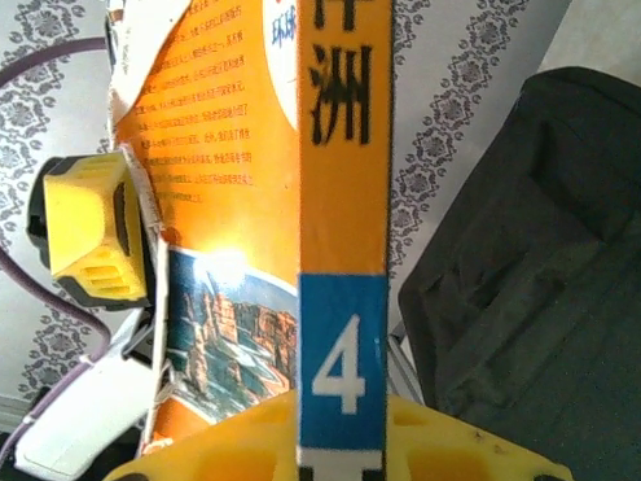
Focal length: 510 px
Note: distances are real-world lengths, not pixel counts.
Distance (the point at (562,92), the point at (26,206)): 66 cm
Distance (the point at (399,451), the point at (440,228)): 51 cm
Distance (the point at (5,310), the point at (626,170)): 77 cm
depth at the point at (440,228): 57 cm
camera range to the point at (5,310): 73 cm
the point at (626,170) z-depth: 35 cm
